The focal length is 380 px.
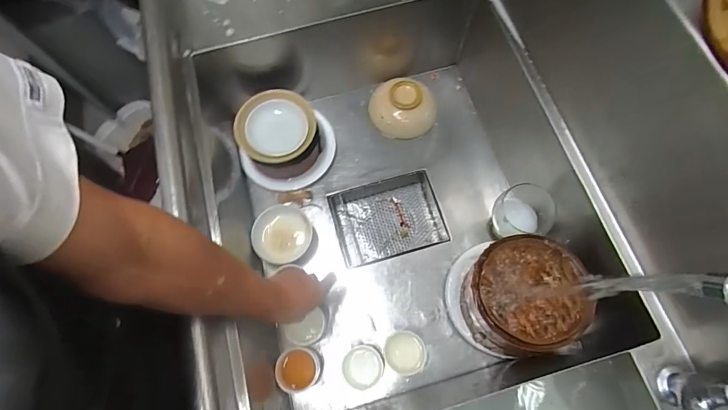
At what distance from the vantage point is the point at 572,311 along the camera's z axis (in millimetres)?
533

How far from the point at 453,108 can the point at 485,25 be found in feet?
0.55

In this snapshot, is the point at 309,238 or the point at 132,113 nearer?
the point at 309,238

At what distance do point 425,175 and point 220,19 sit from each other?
1.545 ft

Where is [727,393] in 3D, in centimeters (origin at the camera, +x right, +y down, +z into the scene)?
(35.6, 18.5, 37.3)

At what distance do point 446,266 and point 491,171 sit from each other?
0.767 ft

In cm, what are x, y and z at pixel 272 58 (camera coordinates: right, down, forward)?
(-17.5, -28.1, 72.7)

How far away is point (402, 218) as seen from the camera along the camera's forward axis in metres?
0.80

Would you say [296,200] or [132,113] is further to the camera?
[132,113]

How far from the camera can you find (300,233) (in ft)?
2.31

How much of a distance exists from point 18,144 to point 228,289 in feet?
0.71

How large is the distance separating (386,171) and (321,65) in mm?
269

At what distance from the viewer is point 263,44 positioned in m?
0.67

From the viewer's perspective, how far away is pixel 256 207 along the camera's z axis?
74.1 centimetres

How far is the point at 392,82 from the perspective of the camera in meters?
0.79

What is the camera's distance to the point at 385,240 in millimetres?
782

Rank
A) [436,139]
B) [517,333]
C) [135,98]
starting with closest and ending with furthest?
1. [517,333]
2. [436,139]
3. [135,98]

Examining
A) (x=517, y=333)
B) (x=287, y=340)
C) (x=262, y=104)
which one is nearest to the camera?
(x=517, y=333)

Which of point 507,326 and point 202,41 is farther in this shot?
point 202,41

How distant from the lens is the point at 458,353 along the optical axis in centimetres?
65.2

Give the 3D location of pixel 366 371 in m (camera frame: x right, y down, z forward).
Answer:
(0.004, 0.261, 0.594)

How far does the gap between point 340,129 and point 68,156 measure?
599mm

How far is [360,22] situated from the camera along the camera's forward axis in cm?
67.2
